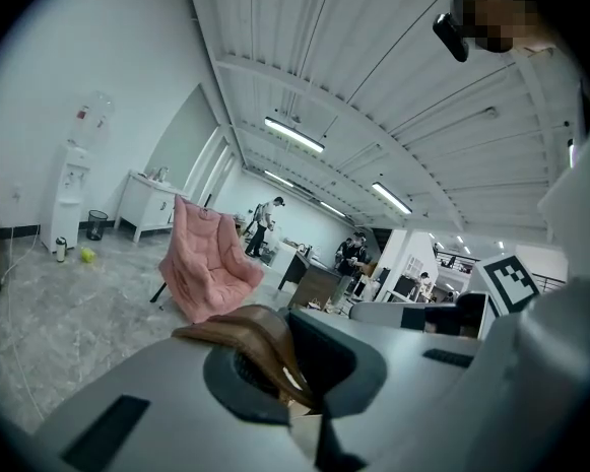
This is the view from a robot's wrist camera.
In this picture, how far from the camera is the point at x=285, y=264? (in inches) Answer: around 136.0 in
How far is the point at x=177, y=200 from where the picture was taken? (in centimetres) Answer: around 87.8 cm
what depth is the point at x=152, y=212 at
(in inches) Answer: around 60.2 in
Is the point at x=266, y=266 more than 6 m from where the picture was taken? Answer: no
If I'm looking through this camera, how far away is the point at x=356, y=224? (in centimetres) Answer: around 509.3 cm
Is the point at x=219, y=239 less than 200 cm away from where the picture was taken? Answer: yes
